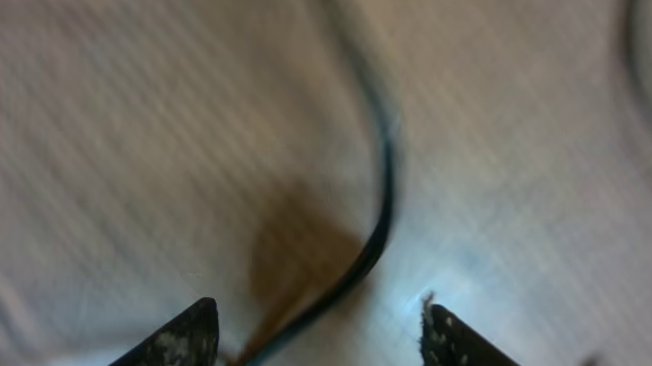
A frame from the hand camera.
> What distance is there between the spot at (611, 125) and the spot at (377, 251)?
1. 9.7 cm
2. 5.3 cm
1
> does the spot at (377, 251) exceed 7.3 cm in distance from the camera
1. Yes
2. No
1
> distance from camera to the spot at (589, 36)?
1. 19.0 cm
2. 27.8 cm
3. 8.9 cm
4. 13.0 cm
4
